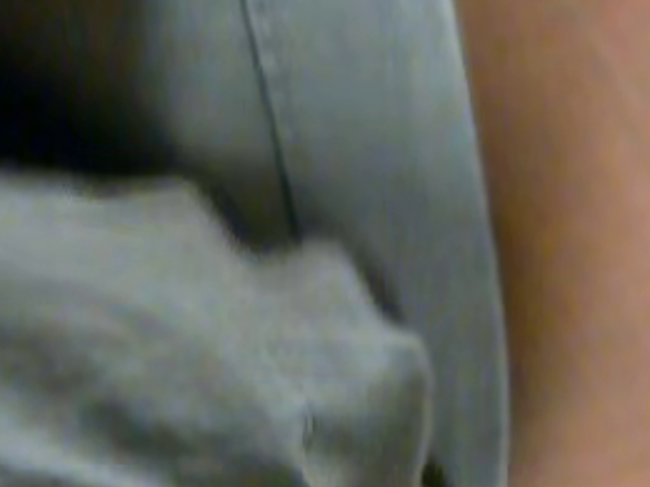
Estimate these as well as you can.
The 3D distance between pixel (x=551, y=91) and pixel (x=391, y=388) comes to 4 cm.
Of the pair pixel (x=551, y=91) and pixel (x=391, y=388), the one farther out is pixel (x=391, y=388).
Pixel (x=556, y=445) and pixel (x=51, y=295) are 7 cm apart.
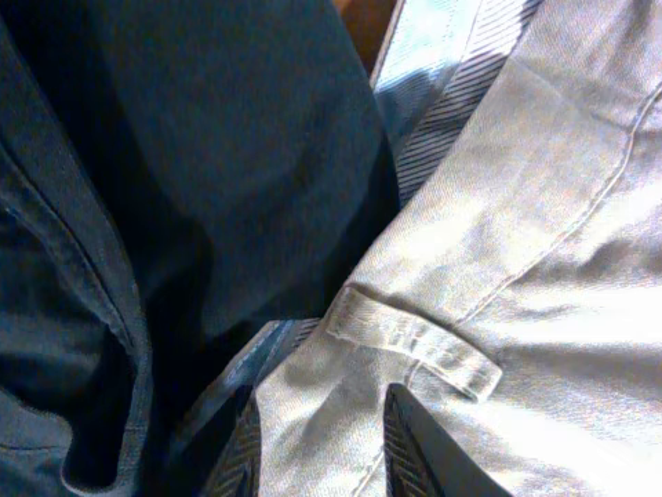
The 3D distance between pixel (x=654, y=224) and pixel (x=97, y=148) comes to 16 cm.
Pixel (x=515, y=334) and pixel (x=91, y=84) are 14 cm apart.
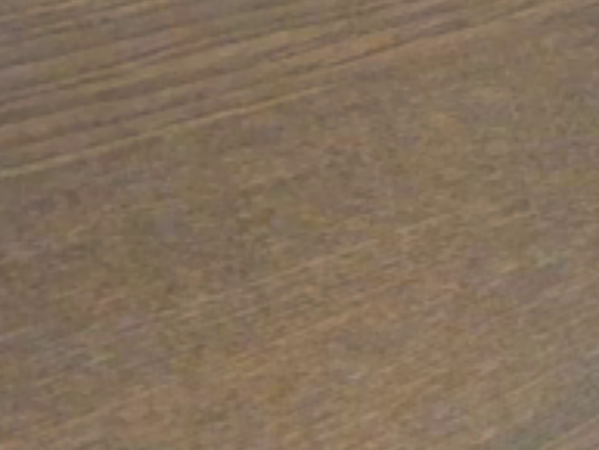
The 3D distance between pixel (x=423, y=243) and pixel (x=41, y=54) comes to 13 cm.
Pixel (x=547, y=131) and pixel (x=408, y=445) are 11 cm apart.
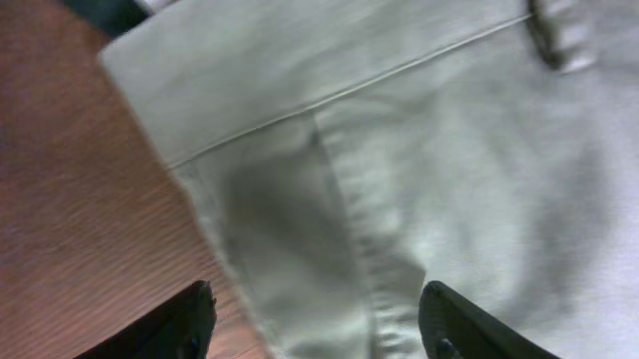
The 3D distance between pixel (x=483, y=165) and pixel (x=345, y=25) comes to 7 cm.
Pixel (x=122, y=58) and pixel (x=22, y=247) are 8 cm apart.
